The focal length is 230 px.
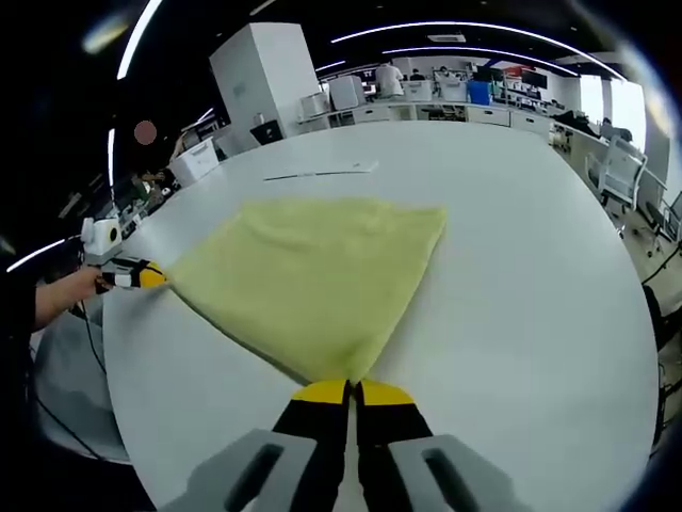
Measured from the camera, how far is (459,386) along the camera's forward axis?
0.115m

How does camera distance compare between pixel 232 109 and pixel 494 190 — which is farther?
pixel 232 109

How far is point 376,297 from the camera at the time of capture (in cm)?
16.2

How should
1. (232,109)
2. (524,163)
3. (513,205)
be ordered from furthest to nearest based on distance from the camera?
1. (232,109)
2. (524,163)
3. (513,205)

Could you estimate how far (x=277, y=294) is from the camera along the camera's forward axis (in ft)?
0.625

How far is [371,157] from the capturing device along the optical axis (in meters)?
0.440

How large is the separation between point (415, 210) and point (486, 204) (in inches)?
4.06

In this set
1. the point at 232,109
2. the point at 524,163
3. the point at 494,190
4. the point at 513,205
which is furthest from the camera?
the point at 232,109

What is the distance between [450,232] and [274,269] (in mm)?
185

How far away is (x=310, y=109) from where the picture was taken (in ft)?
6.632

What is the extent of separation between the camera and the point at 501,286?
0.508 ft

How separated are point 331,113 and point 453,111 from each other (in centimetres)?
266.5

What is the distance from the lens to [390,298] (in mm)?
158

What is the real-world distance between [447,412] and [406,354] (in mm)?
48

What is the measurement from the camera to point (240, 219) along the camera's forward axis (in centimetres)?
35.1

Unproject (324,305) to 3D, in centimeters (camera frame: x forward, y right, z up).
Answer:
(16.9, -2.0, -2.4)

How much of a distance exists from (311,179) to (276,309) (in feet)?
1.054

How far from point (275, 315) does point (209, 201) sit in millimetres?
587

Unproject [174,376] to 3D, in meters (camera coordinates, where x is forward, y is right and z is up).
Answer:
(0.159, -0.180, -0.104)

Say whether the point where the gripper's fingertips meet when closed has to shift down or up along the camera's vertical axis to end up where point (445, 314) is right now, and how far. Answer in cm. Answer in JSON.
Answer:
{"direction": "up", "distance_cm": 2.6}

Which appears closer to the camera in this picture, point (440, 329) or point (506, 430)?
point (506, 430)

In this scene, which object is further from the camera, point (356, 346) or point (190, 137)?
point (190, 137)

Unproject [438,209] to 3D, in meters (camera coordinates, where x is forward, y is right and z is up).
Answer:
(0.239, 0.103, 0.075)

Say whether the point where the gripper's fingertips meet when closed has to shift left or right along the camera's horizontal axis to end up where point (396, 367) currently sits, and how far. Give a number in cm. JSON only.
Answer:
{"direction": "right", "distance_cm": 1.9}

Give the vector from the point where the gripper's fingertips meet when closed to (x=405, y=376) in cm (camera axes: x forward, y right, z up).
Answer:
(0.2, 2.4, -0.9)

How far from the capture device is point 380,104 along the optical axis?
1.755 metres

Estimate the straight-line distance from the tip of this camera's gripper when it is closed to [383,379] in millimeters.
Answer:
15
